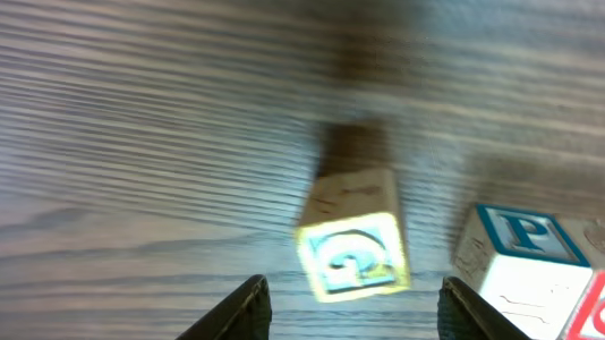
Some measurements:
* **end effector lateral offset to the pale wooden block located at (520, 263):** right by 48 millimetres
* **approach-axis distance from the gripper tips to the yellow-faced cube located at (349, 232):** 14 millimetres
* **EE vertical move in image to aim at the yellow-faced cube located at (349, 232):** up
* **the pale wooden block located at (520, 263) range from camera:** 105 millimetres
